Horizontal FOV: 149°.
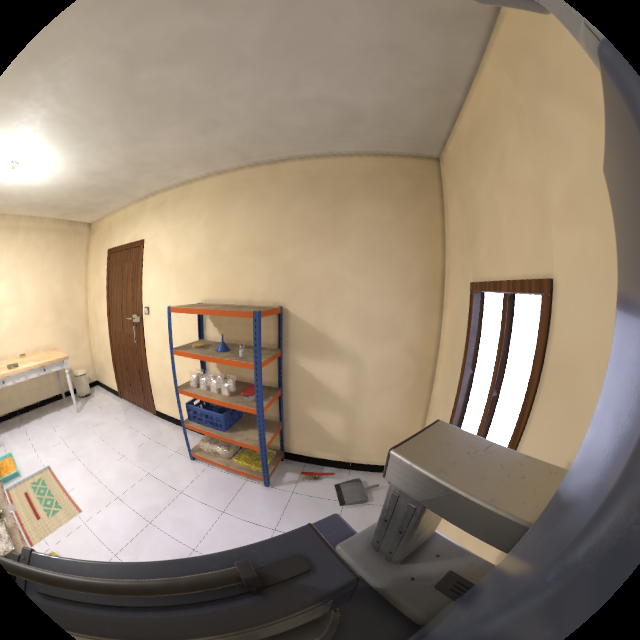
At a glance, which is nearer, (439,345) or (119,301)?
(439,345)

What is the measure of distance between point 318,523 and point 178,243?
2.379 meters

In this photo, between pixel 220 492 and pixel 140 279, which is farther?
pixel 140 279

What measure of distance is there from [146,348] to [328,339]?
6.781 ft

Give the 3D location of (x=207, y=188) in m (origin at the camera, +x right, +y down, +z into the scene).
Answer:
(-1.027, -1.201, 1.824)

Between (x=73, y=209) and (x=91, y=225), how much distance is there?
791 mm

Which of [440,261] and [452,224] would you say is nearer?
[452,224]

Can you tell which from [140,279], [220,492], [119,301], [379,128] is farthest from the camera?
[119,301]

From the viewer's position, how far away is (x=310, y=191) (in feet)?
5.380

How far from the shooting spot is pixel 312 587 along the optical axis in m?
0.109

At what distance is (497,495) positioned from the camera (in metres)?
0.134

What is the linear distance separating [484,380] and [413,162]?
1542 mm

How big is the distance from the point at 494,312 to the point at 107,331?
3.992m

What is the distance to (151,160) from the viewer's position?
1322 millimetres

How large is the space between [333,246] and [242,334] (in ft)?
3.268

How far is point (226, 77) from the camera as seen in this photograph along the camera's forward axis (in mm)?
684

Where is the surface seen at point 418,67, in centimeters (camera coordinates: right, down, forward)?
(44.0, -112.8, 58.9)

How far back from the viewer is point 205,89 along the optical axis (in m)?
0.738

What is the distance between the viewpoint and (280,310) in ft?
5.728

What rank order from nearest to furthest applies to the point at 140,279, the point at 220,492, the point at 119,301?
the point at 220,492
the point at 140,279
the point at 119,301

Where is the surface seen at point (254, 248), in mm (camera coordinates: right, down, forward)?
(-511, -558, 1789)

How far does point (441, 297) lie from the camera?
1537 mm

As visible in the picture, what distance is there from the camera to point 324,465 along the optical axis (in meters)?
1.892
